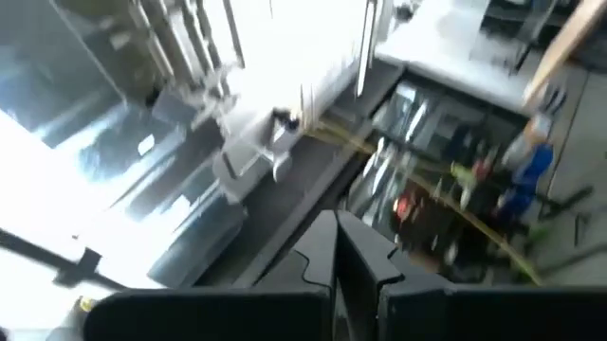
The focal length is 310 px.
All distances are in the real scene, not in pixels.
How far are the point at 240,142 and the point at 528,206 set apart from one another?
11.707 ft

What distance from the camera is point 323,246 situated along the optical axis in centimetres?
7.7

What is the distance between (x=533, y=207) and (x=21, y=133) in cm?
492.1

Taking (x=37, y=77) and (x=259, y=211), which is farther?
(x=259, y=211)

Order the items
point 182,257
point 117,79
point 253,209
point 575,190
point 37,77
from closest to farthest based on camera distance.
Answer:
point 37,77 → point 117,79 → point 575,190 → point 182,257 → point 253,209

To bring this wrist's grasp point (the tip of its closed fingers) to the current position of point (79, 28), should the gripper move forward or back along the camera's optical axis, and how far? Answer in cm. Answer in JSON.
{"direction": "forward", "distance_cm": 193.6}

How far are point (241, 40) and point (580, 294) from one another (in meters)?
3.142

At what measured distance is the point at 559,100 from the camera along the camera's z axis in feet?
14.970

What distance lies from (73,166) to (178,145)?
2.757 feet

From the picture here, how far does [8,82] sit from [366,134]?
3716 millimetres

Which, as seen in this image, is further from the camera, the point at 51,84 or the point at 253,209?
the point at 253,209

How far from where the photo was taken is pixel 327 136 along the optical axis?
14.591 feet

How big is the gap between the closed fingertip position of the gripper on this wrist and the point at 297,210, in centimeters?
393.4

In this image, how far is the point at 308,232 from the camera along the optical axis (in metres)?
0.086

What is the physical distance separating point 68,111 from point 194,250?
199.8 cm

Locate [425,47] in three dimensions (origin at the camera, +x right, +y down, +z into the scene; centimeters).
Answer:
(184.0, -195.1, 482.4)

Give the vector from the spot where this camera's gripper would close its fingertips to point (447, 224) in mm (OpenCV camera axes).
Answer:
(1165, 435, 2491)

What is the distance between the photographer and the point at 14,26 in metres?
1.828

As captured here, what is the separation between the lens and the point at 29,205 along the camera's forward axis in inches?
87.71

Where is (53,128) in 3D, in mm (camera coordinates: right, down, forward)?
(-1844, -312, 2199)

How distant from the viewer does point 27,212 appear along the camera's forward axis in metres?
2.218

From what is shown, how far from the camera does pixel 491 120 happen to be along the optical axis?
4.633m

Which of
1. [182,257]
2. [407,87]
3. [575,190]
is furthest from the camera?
[407,87]

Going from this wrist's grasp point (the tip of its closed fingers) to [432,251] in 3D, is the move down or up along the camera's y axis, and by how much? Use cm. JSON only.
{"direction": "down", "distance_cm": 63.9}

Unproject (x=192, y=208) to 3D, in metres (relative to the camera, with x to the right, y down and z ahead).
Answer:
(-1.298, 0.417, 3.421)

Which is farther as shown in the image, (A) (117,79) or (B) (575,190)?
(B) (575,190)

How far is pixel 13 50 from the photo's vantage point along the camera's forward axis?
187.4 centimetres
